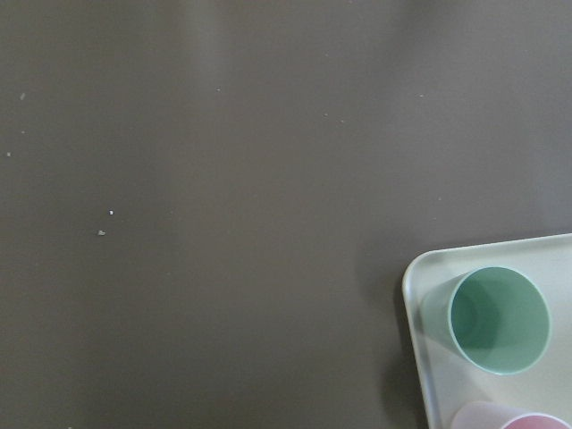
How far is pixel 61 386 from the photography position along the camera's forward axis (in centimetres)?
35.6

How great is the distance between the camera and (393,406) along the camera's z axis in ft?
1.195

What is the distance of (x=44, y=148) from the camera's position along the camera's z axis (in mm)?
396

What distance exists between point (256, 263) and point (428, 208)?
173 mm

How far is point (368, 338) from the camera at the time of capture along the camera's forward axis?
1.229ft

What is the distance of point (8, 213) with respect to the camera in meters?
0.383

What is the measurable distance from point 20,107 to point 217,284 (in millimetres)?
260

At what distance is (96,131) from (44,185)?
0.069m

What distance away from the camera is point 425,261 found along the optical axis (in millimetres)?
384

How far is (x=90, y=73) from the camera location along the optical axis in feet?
1.353

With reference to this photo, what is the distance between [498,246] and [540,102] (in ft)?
0.532

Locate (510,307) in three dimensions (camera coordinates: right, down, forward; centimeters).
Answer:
(18.1, 7.3, 33.5)

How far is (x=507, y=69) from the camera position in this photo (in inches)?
17.02

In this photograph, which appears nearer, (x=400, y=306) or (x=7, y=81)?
(x=400, y=306)

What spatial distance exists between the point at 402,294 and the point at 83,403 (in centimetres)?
29.5

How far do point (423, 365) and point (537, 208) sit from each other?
0.190 meters

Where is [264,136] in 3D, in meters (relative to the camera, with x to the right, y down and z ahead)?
(-0.022, -0.079, 0.407)

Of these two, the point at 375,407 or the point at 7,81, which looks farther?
the point at 7,81

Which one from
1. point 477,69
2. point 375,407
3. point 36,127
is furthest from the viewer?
point 477,69

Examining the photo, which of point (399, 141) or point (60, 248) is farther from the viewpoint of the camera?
point (399, 141)

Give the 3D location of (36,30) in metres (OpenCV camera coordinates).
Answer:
(-0.254, -0.189, 0.419)

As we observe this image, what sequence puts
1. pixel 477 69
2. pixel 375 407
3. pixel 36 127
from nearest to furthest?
1. pixel 375 407
2. pixel 36 127
3. pixel 477 69

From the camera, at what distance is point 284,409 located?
360 mm
